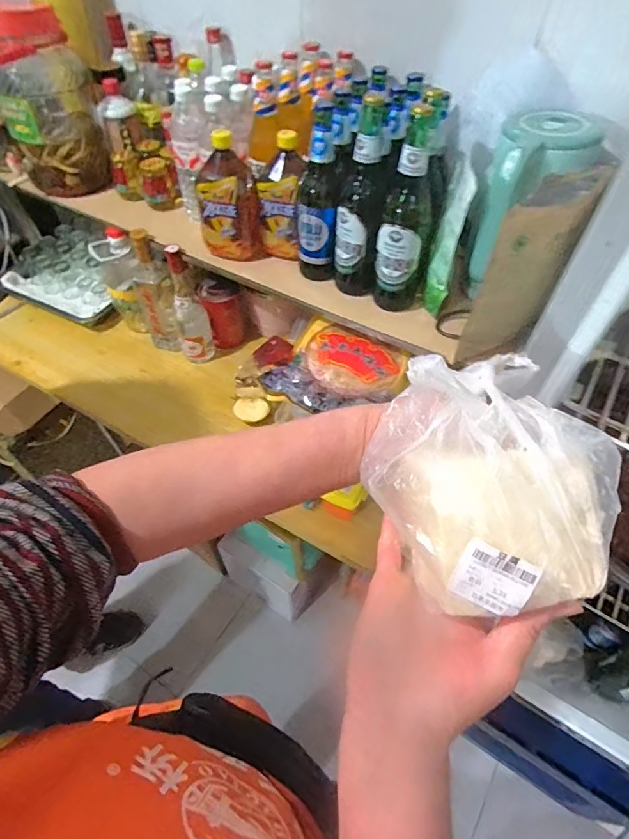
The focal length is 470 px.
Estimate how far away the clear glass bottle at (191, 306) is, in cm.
98.3
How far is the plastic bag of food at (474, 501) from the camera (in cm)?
26.6
